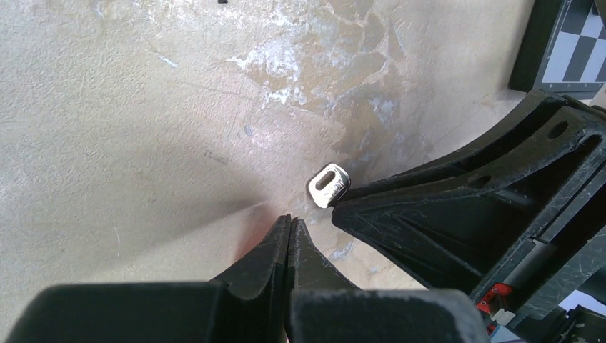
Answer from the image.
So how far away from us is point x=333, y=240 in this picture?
8.1 inches.
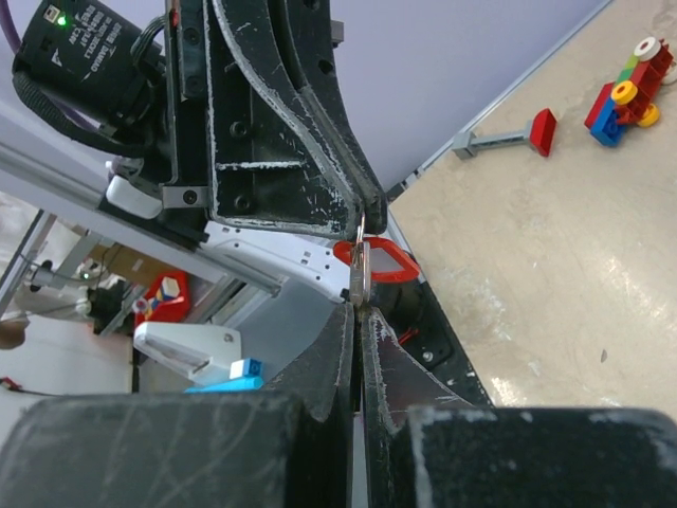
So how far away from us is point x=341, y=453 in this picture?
1.9 inches.
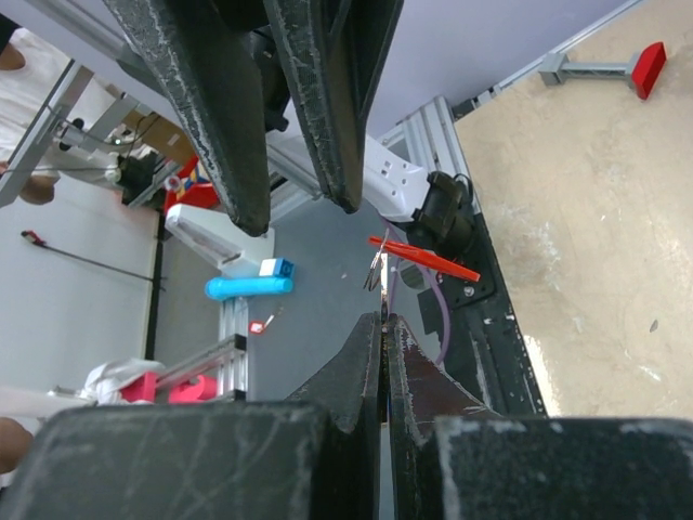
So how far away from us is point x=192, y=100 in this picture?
4.4 inches.
